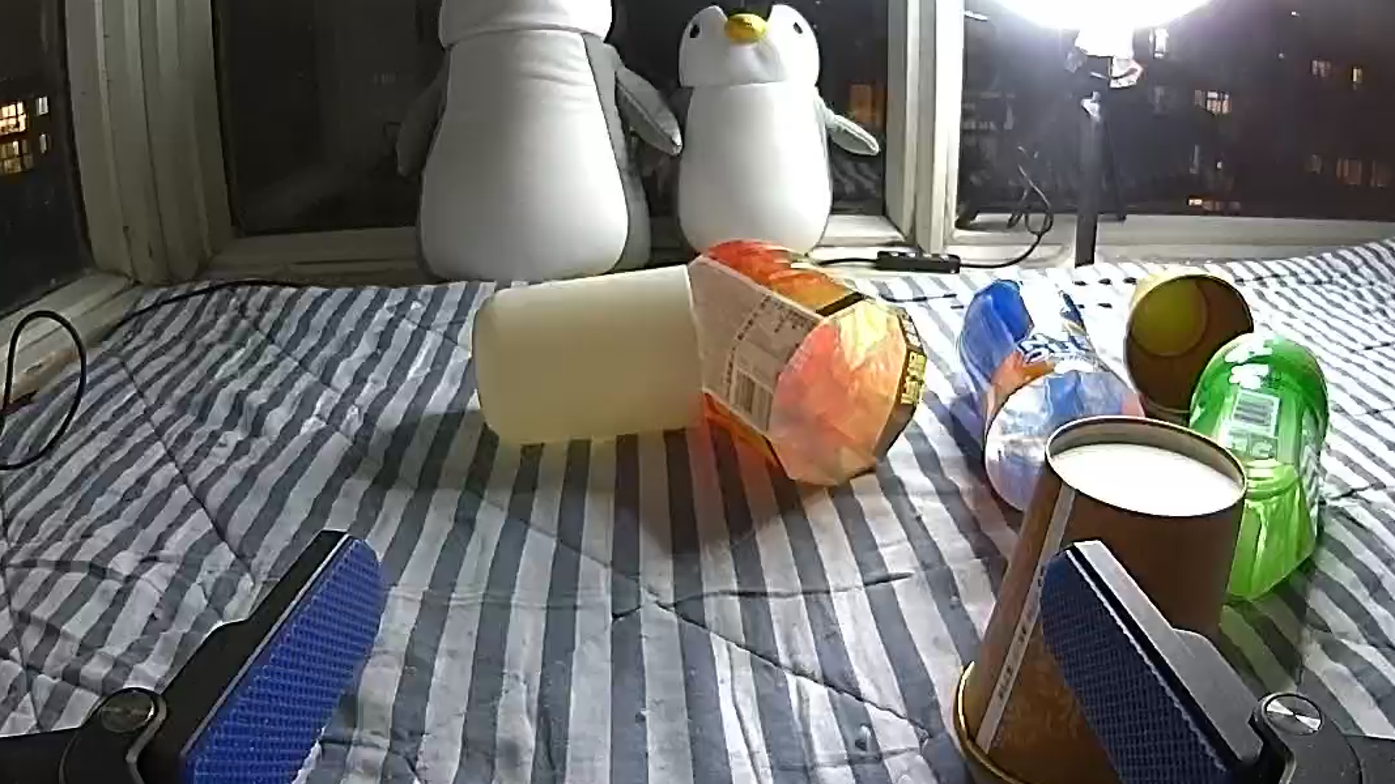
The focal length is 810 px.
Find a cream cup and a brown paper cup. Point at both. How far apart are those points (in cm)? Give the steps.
Cream cup: at (586, 373), depth ~ 33.6 cm
Brown paper cup: at (1162, 554), depth ~ 14.8 cm
Difference across the image ~ 15.2 cm
Depth difference = 33.6 - 14.8 = 18.8 cm
Distance = sqrt(difference across the image**2 + depth difference**2) = sqrt(15.2**2 + 18.8**2) = 24.2 cm
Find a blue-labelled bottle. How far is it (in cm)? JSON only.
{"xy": [1037, 386], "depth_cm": 28.1}
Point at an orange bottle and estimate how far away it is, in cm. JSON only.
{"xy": [808, 373], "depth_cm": 29.4}
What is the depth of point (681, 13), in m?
0.649
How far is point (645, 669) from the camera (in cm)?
22.2
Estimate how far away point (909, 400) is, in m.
0.331
